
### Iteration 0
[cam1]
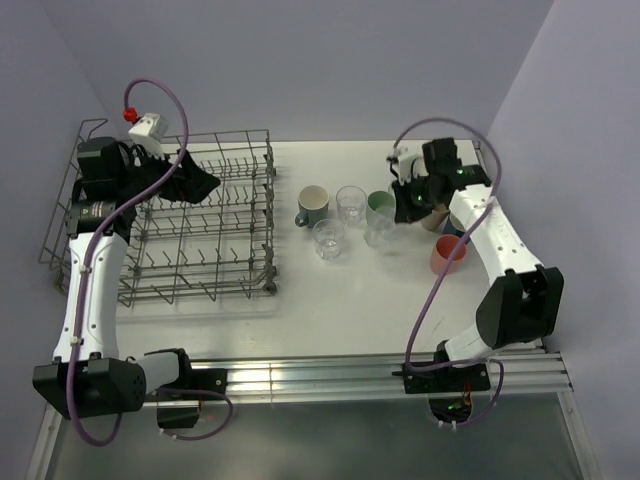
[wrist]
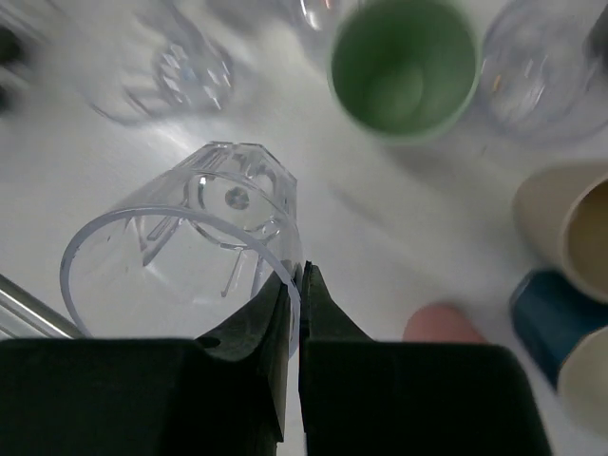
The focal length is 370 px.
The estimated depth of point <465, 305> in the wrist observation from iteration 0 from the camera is 12.9 inches.

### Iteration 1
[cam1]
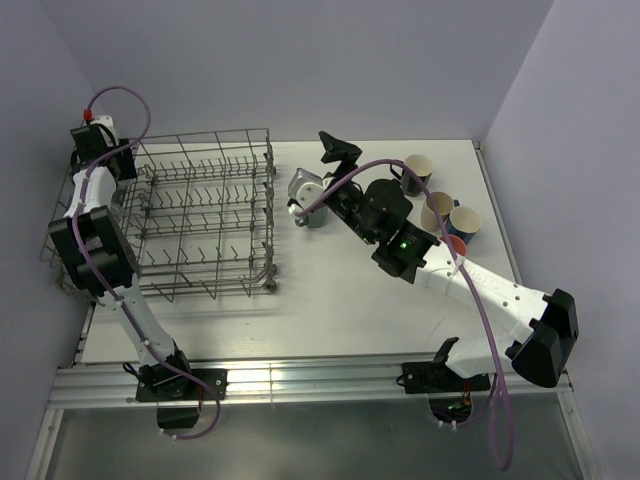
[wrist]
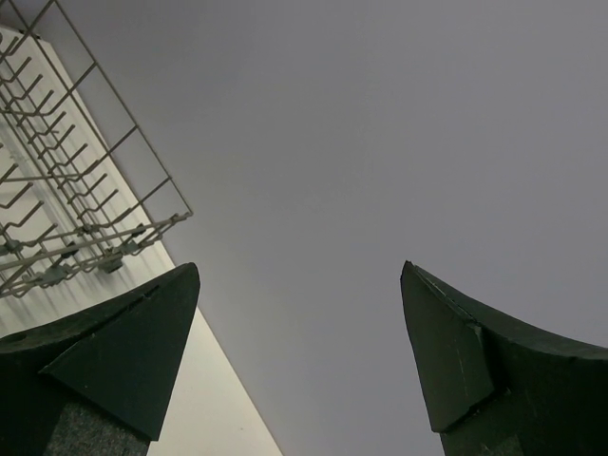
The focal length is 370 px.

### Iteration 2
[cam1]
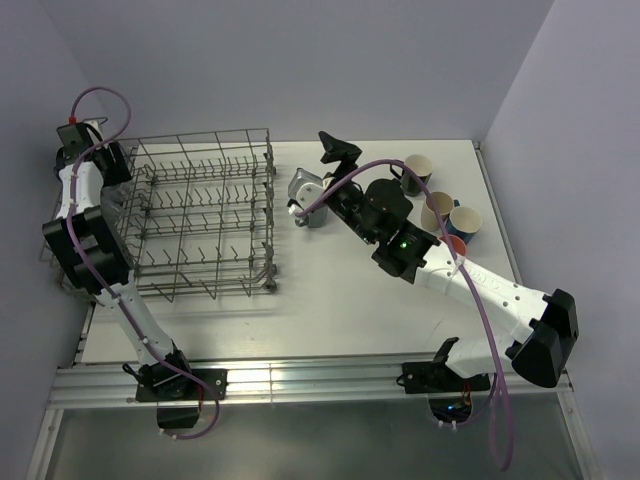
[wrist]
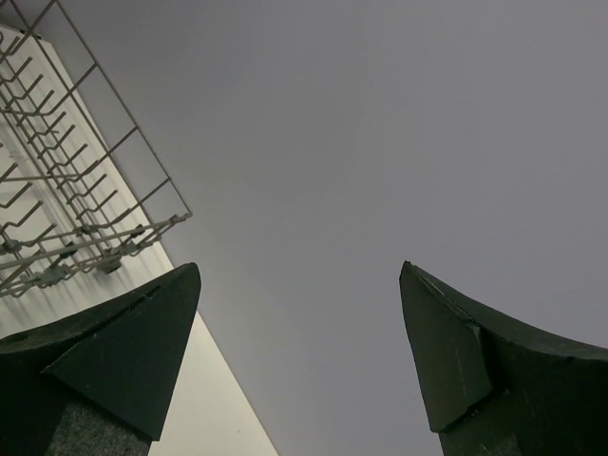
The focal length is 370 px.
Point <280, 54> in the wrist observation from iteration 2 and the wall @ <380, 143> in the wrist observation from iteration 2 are 8.0 inches apart.
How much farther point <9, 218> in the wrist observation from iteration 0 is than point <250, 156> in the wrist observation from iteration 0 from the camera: 2.3 inches.
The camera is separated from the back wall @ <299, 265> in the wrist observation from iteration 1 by 24.0 inches.
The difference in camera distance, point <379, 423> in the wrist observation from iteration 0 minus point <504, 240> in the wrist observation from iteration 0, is -11.0 inches.
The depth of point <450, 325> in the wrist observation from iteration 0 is 11.1 inches.
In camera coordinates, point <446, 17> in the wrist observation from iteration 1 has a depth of 18.5 inches.
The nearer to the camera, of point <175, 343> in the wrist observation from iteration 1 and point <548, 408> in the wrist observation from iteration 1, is point <548, 408> in the wrist observation from iteration 1.
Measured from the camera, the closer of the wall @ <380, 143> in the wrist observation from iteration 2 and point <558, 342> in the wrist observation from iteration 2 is point <558, 342> in the wrist observation from iteration 2.
